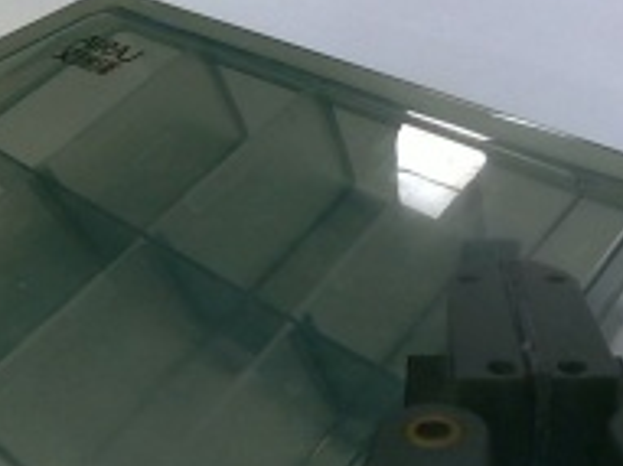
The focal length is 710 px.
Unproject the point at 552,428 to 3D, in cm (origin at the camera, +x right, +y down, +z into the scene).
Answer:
(2.6, 2.1, 7.3)

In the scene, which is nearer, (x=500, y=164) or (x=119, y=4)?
(x=500, y=164)

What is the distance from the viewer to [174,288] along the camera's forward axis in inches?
6.44

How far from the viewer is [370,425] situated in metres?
0.108

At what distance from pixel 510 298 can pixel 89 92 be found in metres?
0.163

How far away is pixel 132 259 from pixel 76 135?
0.053m

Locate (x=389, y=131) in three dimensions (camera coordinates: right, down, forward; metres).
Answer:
(0.020, -0.025, 0.178)

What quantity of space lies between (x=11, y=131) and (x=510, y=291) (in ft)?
0.551

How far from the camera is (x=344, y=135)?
18.3 cm

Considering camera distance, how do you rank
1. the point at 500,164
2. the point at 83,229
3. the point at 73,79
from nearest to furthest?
the point at 500,164 → the point at 83,229 → the point at 73,79

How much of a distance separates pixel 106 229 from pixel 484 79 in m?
0.138

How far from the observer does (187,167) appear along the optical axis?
0.189 meters

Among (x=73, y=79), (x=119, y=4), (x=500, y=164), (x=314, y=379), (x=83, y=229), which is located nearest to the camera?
(x=314, y=379)

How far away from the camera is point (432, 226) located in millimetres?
154

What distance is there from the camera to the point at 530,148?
157 millimetres

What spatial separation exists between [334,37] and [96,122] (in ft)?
0.371

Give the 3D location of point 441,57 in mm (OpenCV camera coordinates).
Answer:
(49, -65, 262)

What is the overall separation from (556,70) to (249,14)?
5.41 inches

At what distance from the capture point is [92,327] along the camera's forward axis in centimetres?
16.2

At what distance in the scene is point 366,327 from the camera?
14.1 centimetres

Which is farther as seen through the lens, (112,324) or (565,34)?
(565,34)

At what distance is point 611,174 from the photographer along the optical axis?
0.145 metres
